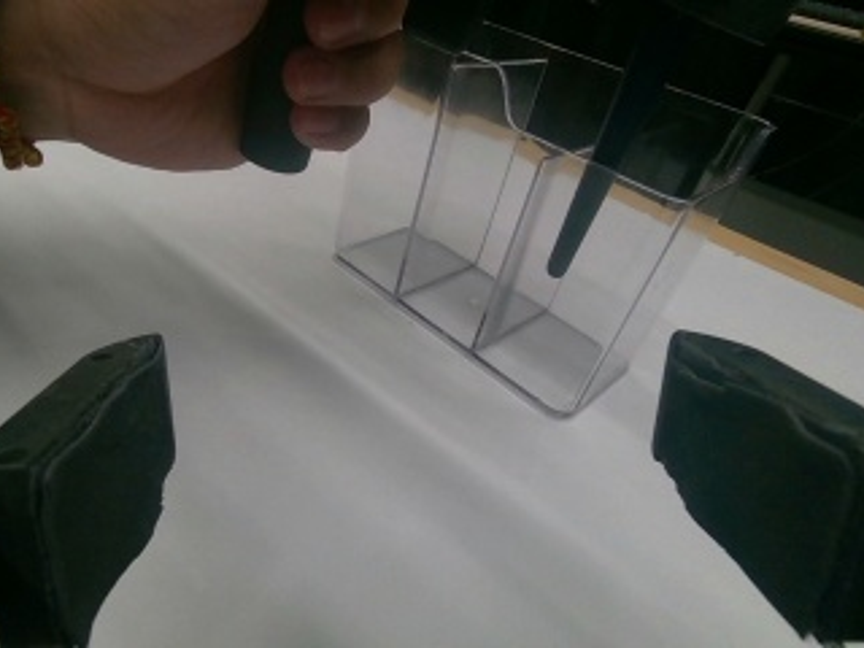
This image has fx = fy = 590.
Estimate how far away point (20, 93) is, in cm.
16.4
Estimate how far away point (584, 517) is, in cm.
17.8
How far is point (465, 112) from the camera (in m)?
0.193
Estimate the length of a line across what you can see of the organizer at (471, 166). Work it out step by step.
True size ≈ 11.6 cm
Edges: (440, 332), (603, 65)
Size in pixels = √((603 - 440)² + (332 - 65)²) = 313 px
